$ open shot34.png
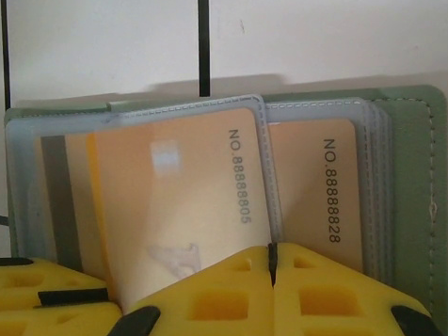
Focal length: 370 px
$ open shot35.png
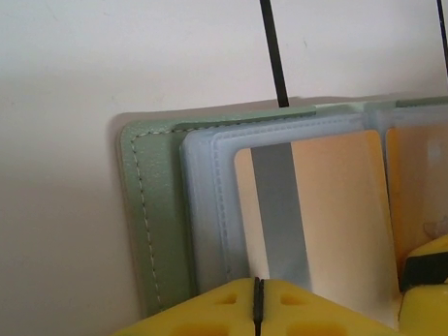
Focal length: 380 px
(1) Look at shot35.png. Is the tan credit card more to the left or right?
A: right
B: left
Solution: A
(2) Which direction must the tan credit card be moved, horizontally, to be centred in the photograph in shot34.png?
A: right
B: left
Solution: B
